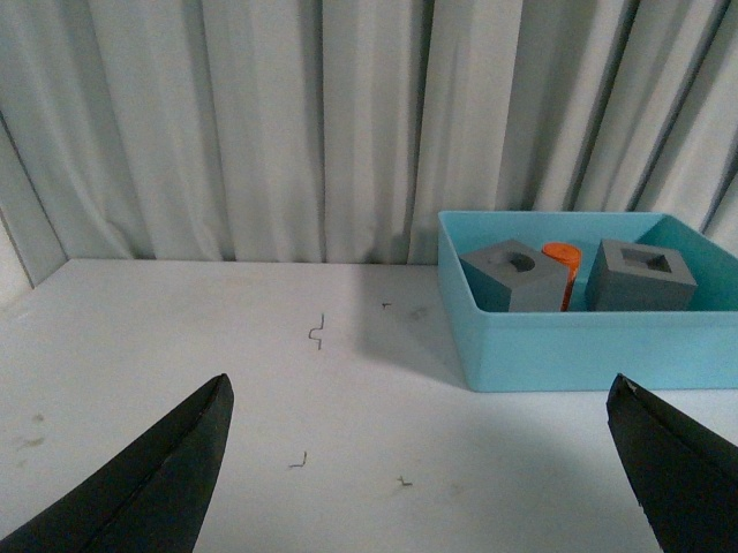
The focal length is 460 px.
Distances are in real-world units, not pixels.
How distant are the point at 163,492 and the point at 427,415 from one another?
389 mm

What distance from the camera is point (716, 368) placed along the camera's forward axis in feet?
1.481

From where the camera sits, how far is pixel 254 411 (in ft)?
1.449

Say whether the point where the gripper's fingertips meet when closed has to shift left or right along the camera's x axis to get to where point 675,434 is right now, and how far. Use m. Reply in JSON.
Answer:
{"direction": "right", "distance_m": 0.045}

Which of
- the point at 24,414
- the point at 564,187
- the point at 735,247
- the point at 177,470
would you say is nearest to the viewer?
the point at 177,470

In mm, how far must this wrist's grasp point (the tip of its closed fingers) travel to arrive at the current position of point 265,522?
306

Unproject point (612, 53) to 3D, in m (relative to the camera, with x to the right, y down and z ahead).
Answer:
(0.289, -0.272, 0.539)

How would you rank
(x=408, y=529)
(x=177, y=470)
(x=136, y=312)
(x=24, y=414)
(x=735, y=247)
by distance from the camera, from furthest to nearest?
(x=735, y=247)
(x=136, y=312)
(x=24, y=414)
(x=408, y=529)
(x=177, y=470)

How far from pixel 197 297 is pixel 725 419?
23.80 inches

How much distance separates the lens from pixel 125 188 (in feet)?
2.037

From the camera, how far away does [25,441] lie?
1.333 ft

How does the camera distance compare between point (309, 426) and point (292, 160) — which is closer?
point (309, 426)

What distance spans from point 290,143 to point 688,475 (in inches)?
22.09

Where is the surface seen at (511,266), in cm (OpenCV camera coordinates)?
(16.2, -1.9, 52.3)

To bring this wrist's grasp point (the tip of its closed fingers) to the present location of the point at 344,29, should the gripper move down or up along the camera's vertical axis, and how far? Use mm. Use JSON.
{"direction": "up", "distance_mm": 296}

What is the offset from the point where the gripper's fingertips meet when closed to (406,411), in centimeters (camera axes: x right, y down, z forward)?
(2.8, 10.3, 34.3)

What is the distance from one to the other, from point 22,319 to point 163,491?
2.048 feet

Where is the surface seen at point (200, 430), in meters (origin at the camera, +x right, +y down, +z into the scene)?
(-0.031, 0.027, 0.083)

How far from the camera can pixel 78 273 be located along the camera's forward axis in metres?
0.653

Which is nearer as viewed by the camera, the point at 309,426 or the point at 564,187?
the point at 309,426

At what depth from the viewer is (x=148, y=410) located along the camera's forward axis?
17.32 inches

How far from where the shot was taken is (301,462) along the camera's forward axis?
0.393 meters

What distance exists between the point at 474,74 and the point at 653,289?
313 mm

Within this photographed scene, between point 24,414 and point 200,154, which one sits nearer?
point 24,414

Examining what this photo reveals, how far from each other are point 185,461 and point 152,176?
59.5cm

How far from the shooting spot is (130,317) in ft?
1.858

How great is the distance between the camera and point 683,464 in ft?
0.258
